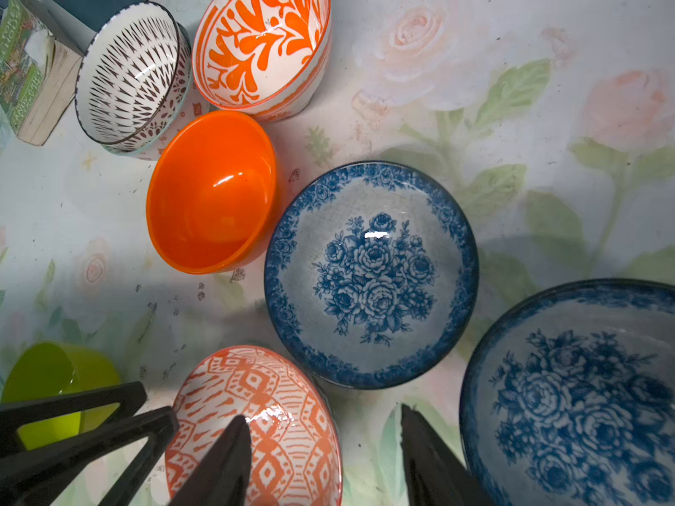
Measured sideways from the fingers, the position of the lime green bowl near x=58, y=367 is 25 centimetres left.
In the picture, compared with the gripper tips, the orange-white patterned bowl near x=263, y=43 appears higher.
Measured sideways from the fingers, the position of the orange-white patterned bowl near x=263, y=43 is 5 centimetres left.
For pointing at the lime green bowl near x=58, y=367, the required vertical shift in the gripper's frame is down.
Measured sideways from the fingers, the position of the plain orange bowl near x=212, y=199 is 9 centimetres left.
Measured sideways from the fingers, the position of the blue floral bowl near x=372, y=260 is 4 centimetres right.
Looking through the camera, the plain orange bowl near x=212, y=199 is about 24 centimetres away.
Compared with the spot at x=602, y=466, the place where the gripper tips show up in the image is higher.
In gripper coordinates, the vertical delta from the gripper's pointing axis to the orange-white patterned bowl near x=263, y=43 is 14 centimetres up.
